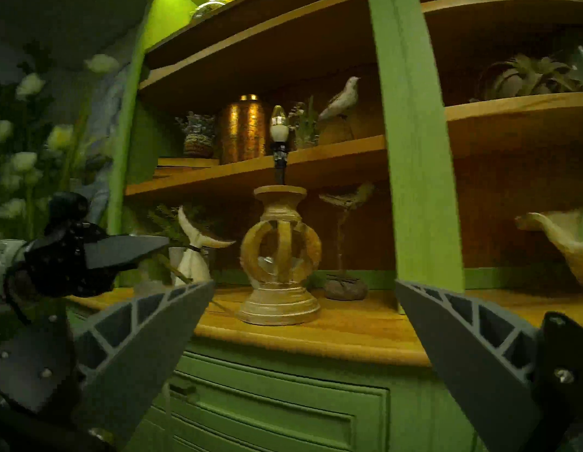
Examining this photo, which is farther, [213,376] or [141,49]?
[141,49]

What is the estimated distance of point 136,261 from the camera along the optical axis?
0.796 feet

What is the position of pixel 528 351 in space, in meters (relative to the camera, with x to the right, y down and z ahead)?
(0.058, 0.032, 0.053)

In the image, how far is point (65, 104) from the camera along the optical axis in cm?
174.6

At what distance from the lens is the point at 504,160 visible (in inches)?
22.64

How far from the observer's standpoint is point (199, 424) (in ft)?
1.372

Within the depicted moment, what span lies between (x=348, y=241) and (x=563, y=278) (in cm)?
54.9

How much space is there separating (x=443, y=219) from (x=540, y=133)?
329 mm

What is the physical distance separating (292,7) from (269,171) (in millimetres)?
542

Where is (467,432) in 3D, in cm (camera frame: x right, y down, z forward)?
(19.5, 23.7, 24.5)

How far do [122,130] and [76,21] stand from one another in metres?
1.573

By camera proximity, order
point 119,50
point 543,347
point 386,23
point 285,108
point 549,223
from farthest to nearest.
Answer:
point 119,50 > point 285,108 > point 386,23 > point 549,223 > point 543,347

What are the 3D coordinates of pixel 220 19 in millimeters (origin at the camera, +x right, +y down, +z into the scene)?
(-233, -650, 744)

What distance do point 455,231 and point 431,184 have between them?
0.084 meters

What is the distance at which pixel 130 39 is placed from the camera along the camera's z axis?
60.13 inches

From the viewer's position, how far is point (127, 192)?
2.666ft

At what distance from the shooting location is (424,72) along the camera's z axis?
0.422 metres

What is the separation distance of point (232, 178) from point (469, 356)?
0.644 meters

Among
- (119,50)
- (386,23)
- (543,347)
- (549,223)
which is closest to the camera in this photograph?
(543,347)

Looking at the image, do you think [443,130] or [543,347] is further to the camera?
[443,130]

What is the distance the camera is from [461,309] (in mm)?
80

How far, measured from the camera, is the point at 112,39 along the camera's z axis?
158.7 cm

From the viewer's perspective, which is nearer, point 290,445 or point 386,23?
point 290,445
